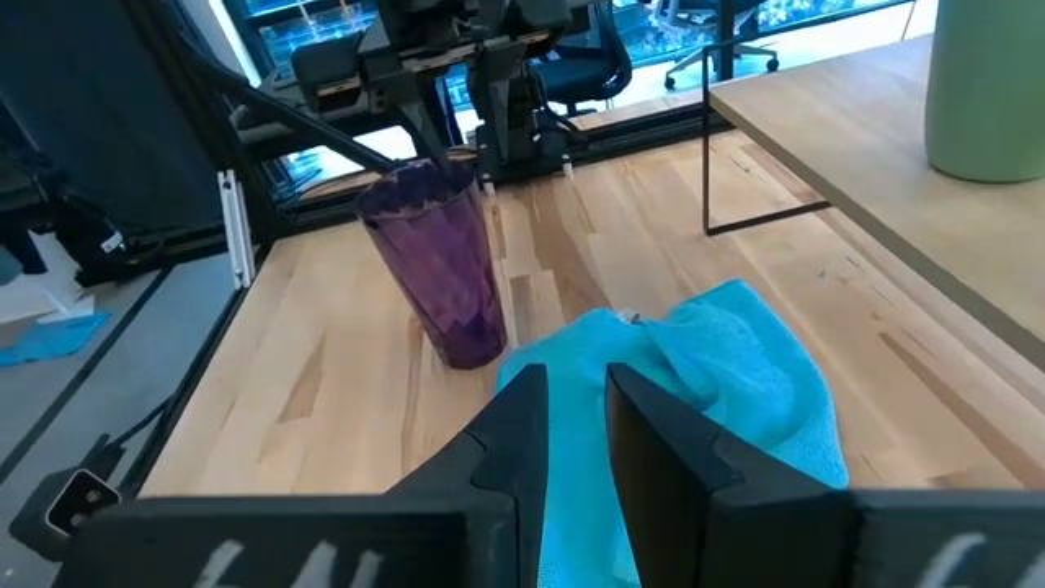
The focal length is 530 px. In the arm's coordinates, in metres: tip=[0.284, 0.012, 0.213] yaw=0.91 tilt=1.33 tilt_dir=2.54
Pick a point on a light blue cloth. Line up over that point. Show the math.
Light blue cloth: pixel (724, 356)
Where the gripper would land: below the image
Offset right in the image ≈ 0.081 m
Offset up in the image ≈ 0.183 m
Image right, in the arm's axes = (cos(yaw), sin(yaw)) = (cos(0.91), sin(0.91)) = (0.614, 0.790)
Image up, in the arm's axes = (-sin(yaw), cos(yaw)) = (-0.790, 0.614)
Move = offset right · image right + offset up · image up = 0.081 · (0.614, 0.790) + 0.183 · (-0.790, 0.614) = (-0.095, 0.176) m
Target = tip + move = (0.284, 0.012) + (-0.095, 0.176) = (0.189, 0.188) m
Distance to move = √((-0.095)² + 0.176²) = 0.200 m
Lined up already (within 0.02 m)? 0.200 ≥ 0.02, so no
